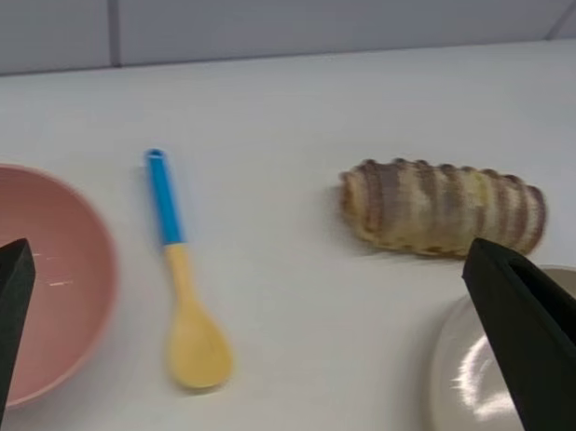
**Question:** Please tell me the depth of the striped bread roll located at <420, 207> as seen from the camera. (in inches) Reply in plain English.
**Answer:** The estimated depth of the striped bread roll located at <420, 207> from the camera is 16.9 in.

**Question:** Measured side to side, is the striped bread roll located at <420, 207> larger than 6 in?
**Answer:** nope

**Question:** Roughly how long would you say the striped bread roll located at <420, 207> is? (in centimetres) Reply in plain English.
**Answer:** A ruler laid along the striped bread roll located at <420, 207> would read about 15.0 cm.

